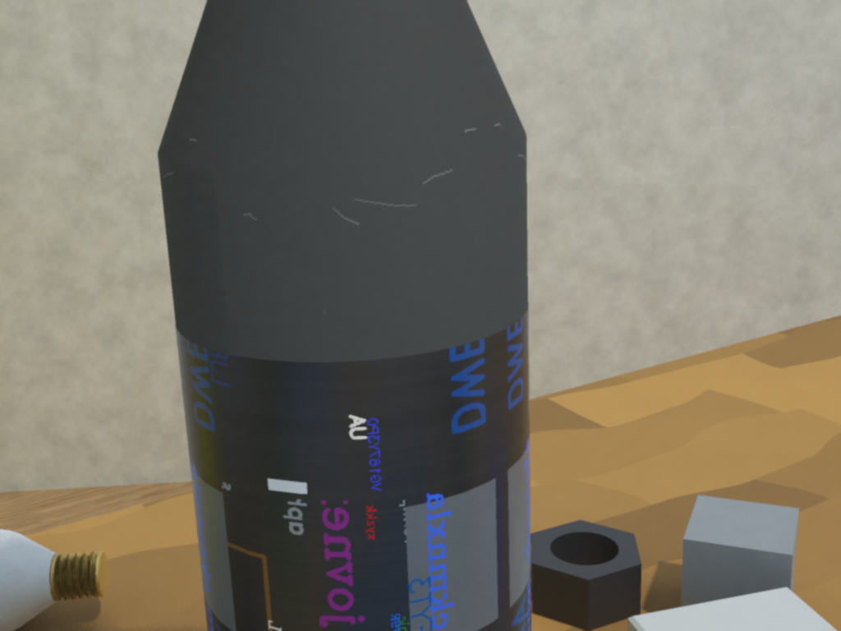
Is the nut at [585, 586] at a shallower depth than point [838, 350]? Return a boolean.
True
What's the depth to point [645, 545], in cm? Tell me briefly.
Looks like 43.0 cm.
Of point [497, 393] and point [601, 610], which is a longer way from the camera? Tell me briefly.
Point [601, 610] is the farther one.
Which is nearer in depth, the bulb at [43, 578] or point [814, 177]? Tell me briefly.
Looks like the bulb at [43, 578].
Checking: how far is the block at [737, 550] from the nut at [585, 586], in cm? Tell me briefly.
They're about 5.3 cm apart.
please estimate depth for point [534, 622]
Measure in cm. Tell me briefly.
About 37.9 cm.
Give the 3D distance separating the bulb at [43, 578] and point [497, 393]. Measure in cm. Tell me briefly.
About 23.3 cm, straight-line.
